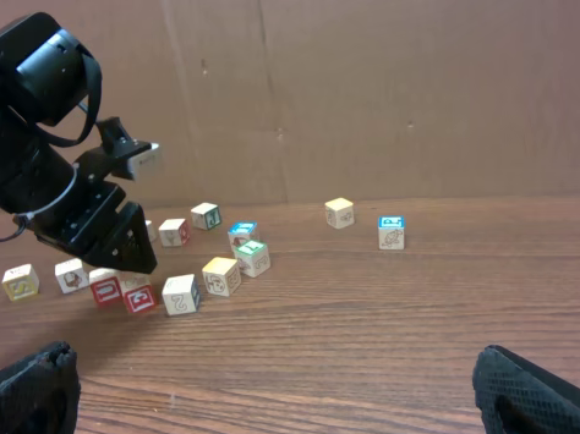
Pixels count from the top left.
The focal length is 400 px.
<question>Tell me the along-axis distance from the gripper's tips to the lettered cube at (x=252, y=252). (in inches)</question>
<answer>About 13.1 inches along the axis.</answer>
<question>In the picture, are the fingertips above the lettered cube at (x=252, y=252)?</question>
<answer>No.</answer>
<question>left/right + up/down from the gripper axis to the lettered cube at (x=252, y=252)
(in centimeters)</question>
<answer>The sideways and vertical offset from the gripper's axis to the lettered cube at (x=252, y=252) is 4.0 centimeters to the left and 15.7 centimeters down.</answer>
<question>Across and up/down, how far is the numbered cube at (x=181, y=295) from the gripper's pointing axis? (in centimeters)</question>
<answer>Move 10.9 centimeters to the left and 17.2 centimeters down.</answer>
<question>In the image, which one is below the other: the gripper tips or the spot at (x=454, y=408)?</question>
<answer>The spot at (x=454, y=408) appears below the gripper tips in the image.</answer>
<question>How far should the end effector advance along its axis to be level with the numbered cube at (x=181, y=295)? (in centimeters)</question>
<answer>The numbered cube at (x=181, y=295) is 26.8 centimeters ahead.</answer>
